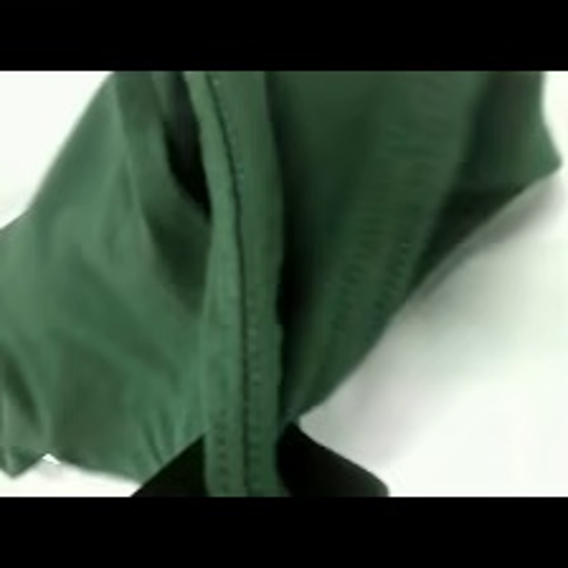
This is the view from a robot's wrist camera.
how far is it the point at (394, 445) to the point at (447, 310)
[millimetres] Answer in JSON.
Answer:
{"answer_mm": 55}
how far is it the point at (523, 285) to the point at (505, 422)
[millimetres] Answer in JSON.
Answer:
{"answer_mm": 43}
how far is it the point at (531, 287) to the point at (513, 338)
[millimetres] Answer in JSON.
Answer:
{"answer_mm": 16}
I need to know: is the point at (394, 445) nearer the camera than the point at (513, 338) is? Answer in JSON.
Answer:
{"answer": false}
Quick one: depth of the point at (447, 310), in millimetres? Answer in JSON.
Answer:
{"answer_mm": 173}
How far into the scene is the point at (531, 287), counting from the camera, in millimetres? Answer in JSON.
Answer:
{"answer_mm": 152}
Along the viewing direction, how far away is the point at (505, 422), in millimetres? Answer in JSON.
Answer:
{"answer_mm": 171}
